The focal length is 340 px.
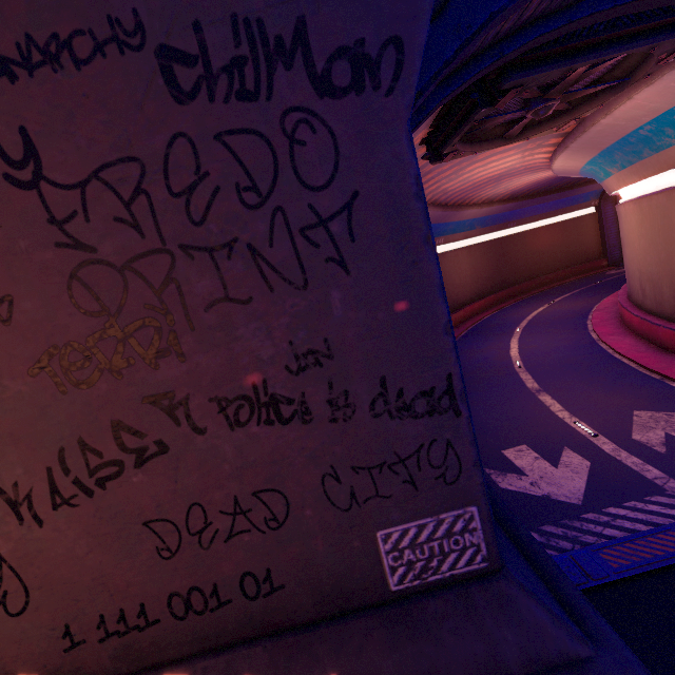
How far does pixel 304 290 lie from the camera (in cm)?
257

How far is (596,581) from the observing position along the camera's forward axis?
7.16 metres

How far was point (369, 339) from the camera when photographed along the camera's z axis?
2.65m

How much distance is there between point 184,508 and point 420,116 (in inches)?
302

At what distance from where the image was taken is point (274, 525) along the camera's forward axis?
2.85m

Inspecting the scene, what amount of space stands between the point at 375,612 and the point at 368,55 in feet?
14.6

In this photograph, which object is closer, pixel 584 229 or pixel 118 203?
pixel 118 203

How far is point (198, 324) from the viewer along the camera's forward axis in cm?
257

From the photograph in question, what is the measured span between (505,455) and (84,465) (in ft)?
42.6

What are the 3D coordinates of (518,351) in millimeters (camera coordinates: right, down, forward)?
(12167, 958, 22703)

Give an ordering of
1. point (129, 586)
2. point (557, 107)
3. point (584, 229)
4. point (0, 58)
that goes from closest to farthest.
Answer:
1. point (0, 58)
2. point (129, 586)
3. point (557, 107)
4. point (584, 229)

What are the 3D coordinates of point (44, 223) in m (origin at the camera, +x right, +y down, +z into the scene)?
(-2.09, -0.82, 2.41)

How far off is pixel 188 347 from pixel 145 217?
0.99m

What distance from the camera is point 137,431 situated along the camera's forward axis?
2.67 metres

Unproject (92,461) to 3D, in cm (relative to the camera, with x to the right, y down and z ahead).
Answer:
(-195, 99, 269)

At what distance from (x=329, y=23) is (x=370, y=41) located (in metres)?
0.30

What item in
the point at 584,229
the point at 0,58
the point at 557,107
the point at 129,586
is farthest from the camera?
the point at 584,229

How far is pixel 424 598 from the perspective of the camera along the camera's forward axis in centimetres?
300

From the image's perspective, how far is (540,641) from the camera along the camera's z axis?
275 cm

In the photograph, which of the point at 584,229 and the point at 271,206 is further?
the point at 584,229

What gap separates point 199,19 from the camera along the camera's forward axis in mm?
2275

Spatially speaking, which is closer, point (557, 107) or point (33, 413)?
point (33, 413)

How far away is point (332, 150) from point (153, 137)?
126cm
